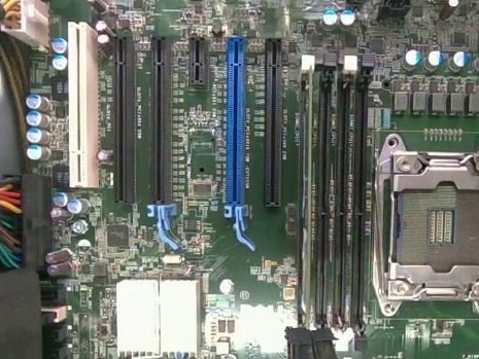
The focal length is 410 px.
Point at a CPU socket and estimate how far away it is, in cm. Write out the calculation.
Position in the image: (442, 244)
Endpoints: (444, 152), (444, 300)
Span in the image = 300 - 152 = 148 px
Physical span ≈ 8.4 cm
Distance from the camera = focal length * physical span / span in the image = 410 * 8.4 / 148 = 23.3 cm
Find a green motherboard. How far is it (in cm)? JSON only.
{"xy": [259, 220], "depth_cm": 23.0}
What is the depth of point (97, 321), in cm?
23.1
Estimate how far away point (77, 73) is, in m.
0.21
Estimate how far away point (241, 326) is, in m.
0.23
